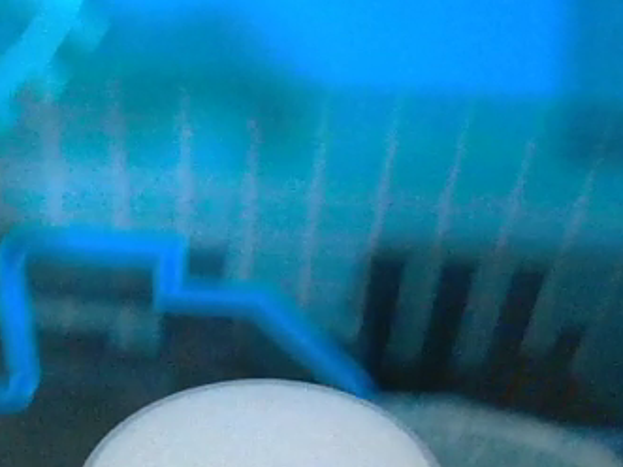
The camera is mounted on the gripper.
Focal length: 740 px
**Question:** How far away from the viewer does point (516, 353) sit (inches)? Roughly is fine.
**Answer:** 19 inches

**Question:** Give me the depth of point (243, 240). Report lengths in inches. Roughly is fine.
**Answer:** 17 inches

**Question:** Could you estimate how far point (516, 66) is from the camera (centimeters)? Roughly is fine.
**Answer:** 38 centimeters

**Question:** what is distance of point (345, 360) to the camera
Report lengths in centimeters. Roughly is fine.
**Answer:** 49 centimeters

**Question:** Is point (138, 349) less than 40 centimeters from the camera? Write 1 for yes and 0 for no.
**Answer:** 0

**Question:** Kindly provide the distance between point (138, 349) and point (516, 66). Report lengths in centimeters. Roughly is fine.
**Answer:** 29 centimeters

